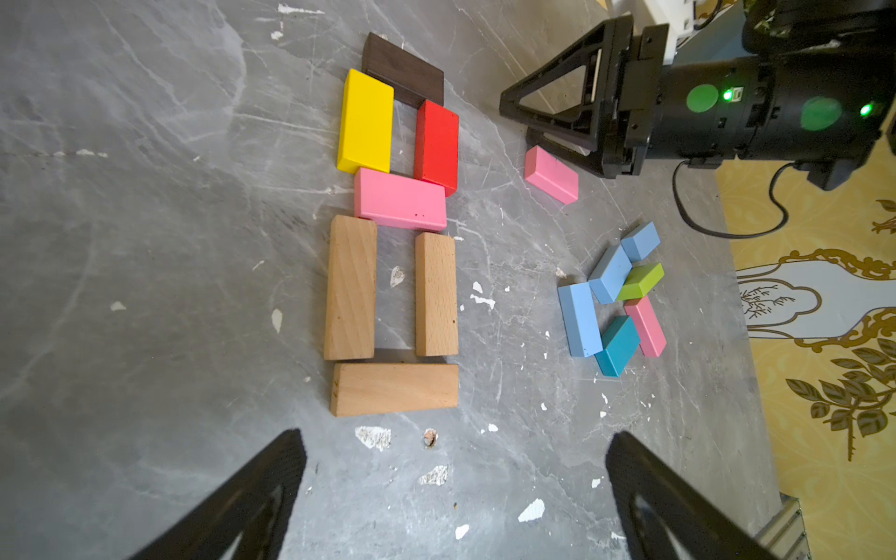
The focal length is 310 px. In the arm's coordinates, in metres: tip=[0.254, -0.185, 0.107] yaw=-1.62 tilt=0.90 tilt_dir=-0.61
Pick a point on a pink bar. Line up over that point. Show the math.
Pink bar: pixel (396, 201)
Spot straight below the gripper: (360, 410)
Offset right in the picture ≈ 0.014 m
Offset up in the picture ≈ 0.114 m
Picture right, in the arm's axes = (cos(yaw), sin(yaw)) = (cos(-1.62), sin(-1.62)) = (-0.049, -0.999)
Picture up, in the arm's axes = (-sin(yaw), cos(yaw)) = (0.999, -0.049)
Move = offset right * picture right + offset up * picture up = 0.014 * (-0.049, -0.999) + 0.114 * (0.999, -0.049) = (0.113, -0.020) m
Goal = tip + move = (0.254, -0.185) + (0.113, -0.020) = (0.367, -0.205) m
Distance to move = sqrt(0.113^2 + (-0.020)^2) = 0.115 m
Already lined up (within 0.02 m)? 0.115 >= 0.02, so no
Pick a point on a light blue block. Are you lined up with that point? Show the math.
Light blue block: pixel (577, 304)
Spot straight below the gripper: (360, 410)
Offset right in the picture ≈ 0.187 m
Offset up in the picture ≈ 0.067 m
Picture right, in the arm's axes = (cos(yaw), sin(yaw)) = (cos(-1.62), sin(-1.62)) = (-0.049, -0.999)
Picture up, in the arm's axes = (-sin(yaw), cos(yaw)) = (0.999, -0.049)
Move = offset right * picture right + offset up * picture up = 0.187 * (-0.049, -0.999) + 0.067 * (0.999, -0.049) = (0.058, -0.190) m
Goal = tip + move = (0.254, -0.185) + (0.058, -0.190) = (0.312, -0.375) m
Distance to move = sqrt(0.058^2 + (-0.190)^2) = 0.199 m
Lined up (within 0.02 m)? 0.199 >= 0.02, so no
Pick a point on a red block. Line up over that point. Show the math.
Red block: pixel (437, 121)
Spot straight below the gripper: (360, 410)
Offset right in the picture ≈ 0.042 m
Offset up in the picture ≈ 0.180 m
Picture right, in the arm's axes = (cos(yaw), sin(yaw)) = (cos(-1.62), sin(-1.62)) = (-0.049, -0.999)
Picture up, in the arm's axes = (-sin(yaw), cos(yaw)) = (0.999, -0.049)
Move = offset right * picture right + offset up * picture up = 0.042 * (-0.049, -0.999) + 0.180 * (0.999, -0.049) = (0.178, -0.051) m
Goal = tip + move = (0.254, -0.185) + (0.178, -0.051) = (0.432, -0.236) m
Distance to move = sqrt(0.178^2 + (-0.051)^2) = 0.185 m
Already lined up (within 0.02 m)? 0.185 >= 0.02, so no
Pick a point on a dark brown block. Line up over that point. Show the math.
Dark brown block: pixel (415, 78)
Spot straight below the gripper: (360, 410)
Offset right in the picture ≈ 0.024 m
Offset up in the picture ≈ 0.206 m
Picture right, in the arm's axes = (cos(yaw), sin(yaw)) = (cos(-1.62), sin(-1.62)) = (-0.049, -0.999)
Picture up, in the arm's axes = (-sin(yaw), cos(yaw)) = (0.999, -0.049)
Move = offset right * picture right + offset up * picture up = 0.024 * (-0.049, -0.999) + 0.206 * (0.999, -0.049) = (0.205, -0.034) m
Goal = tip + move = (0.254, -0.185) + (0.205, -0.034) = (0.459, -0.219) m
Distance to move = sqrt(0.205^2 + (-0.034)^2) = 0.208 m
Already lined up (within 0.02 m)? 0.208 >= 0.02, so no
